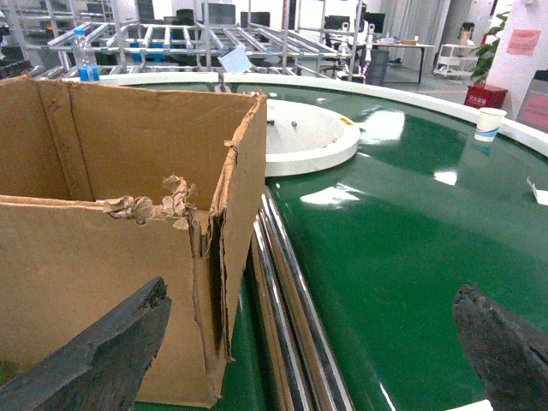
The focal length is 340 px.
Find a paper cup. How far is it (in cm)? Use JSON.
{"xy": [490, 122], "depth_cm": 98.3}
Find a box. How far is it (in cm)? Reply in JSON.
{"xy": [111, 214], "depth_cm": 17.8}
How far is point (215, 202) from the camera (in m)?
0.197
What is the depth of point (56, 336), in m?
0.247
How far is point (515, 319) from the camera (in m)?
0.080
